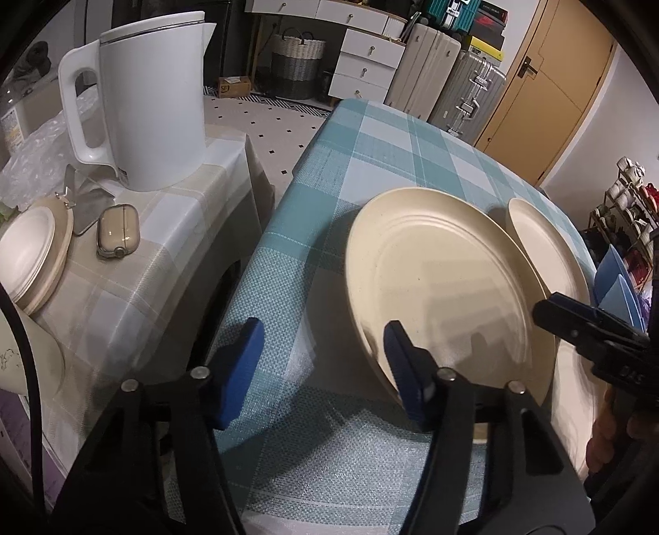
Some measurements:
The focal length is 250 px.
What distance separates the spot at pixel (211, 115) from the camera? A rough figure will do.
About 142 cm.
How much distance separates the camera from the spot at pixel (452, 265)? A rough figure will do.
About 22 cm.
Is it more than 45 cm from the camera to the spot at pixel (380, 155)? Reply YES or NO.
NO.
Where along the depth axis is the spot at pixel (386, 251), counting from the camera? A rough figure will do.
About 20 cm.
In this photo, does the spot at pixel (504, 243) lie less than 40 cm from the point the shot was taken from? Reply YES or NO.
YES.
